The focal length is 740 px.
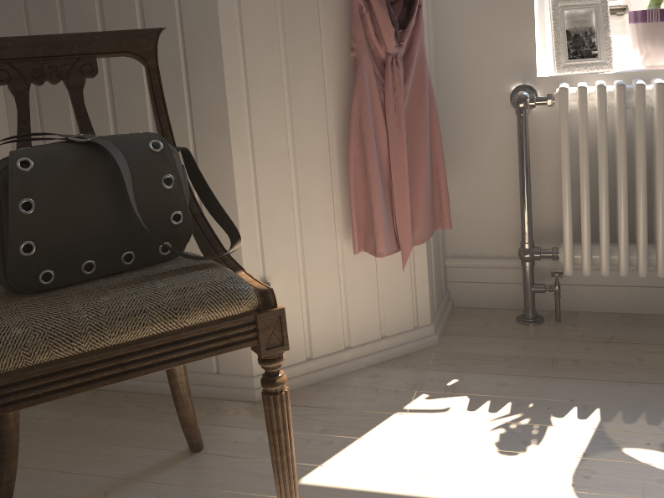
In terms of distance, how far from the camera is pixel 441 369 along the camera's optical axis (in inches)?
75.3

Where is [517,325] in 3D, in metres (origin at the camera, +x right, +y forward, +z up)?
(0.53, 2.14, -0.22)

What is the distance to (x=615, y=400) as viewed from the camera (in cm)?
169

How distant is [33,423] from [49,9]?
0.98 metres

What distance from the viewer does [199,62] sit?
64.9 inches

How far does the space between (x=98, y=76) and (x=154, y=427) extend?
824 mm

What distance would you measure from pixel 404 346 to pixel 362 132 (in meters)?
0.60

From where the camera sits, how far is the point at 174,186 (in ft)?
4.13

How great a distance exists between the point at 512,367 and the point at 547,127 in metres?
0.69

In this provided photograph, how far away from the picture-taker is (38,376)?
3.54ft

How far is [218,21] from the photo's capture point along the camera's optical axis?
5.27ft

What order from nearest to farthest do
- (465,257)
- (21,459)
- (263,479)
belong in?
(263,479) → (21,459) → (465,257)

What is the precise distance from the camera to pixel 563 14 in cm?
202

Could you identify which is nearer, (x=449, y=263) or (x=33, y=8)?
(x=33, y=8)

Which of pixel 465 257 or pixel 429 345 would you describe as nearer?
pixel 429 345

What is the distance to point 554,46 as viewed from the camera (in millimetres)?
2027

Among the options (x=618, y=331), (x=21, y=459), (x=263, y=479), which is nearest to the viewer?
(x=263, y=479)

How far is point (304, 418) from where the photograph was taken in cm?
174

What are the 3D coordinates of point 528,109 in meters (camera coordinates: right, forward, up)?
(0.54, 1.98, 0.38)

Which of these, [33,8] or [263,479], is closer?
[263,479]

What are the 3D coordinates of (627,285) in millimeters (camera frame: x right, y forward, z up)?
(851, 2131, -106)

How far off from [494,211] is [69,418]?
127cm

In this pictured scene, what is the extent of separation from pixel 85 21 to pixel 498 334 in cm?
135
